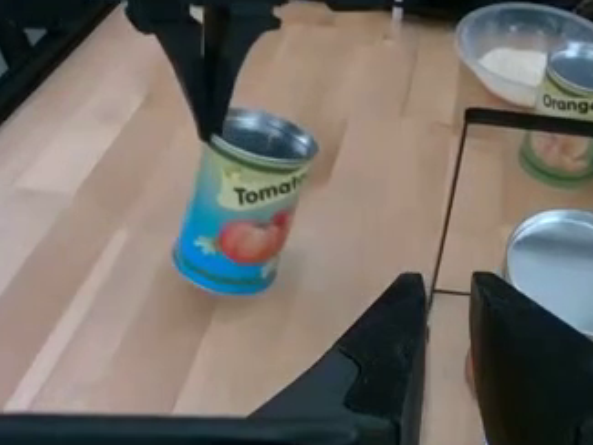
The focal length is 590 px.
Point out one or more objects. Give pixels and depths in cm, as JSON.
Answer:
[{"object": "pale dish", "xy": [517, 37], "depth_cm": 57.9}]

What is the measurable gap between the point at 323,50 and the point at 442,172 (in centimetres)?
20.9

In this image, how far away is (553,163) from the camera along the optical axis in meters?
0.452

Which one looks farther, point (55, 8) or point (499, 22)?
point (499, 22)

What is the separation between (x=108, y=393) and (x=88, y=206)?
15.8cm

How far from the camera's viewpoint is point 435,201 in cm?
46.3

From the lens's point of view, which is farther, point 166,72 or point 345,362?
point 166,72

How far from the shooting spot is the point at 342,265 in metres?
0.426

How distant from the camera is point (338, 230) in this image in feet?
1.467

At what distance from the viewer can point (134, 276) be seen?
42.8 cm

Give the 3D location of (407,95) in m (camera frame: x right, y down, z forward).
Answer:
(0.108, -0.122, 0.557)

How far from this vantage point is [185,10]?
291 mm

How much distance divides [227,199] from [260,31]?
95 millimetres

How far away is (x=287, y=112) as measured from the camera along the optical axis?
544 millimetres

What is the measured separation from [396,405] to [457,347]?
1.087 feet

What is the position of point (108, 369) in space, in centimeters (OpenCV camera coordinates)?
(-11.1, 8.8, 38.2)

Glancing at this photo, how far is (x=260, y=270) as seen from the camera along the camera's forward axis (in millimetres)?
372

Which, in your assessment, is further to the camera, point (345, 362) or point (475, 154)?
point (475, 154)
